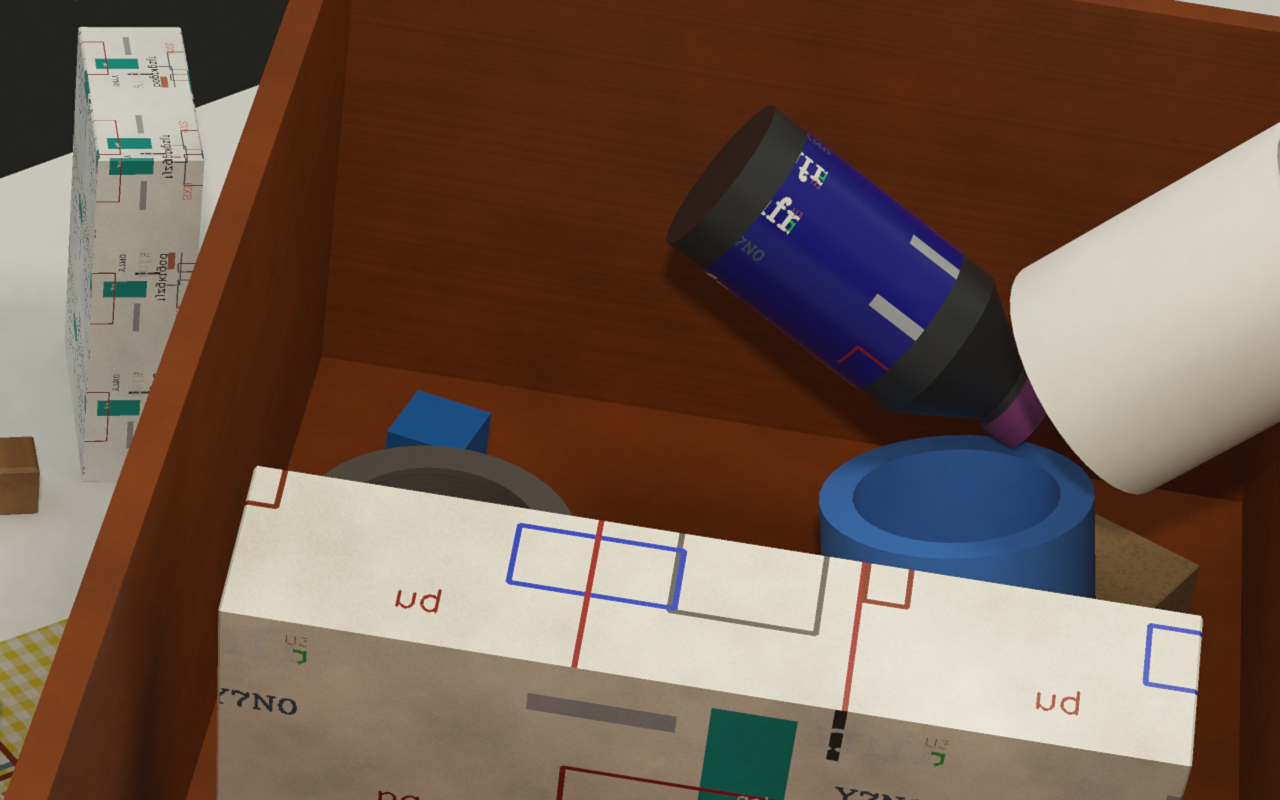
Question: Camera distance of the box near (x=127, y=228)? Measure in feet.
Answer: 5.5

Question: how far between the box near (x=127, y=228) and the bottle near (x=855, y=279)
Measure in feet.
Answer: 0.9

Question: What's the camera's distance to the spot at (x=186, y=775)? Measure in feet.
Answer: 5.2

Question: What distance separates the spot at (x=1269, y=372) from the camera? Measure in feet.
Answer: 5.0

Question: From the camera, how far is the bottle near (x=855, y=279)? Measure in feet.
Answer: 5.4

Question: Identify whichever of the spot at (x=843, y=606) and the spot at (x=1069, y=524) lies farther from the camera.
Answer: spot at (x=1069, y=524)

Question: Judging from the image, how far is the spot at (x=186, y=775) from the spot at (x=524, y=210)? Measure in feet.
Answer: 1.0

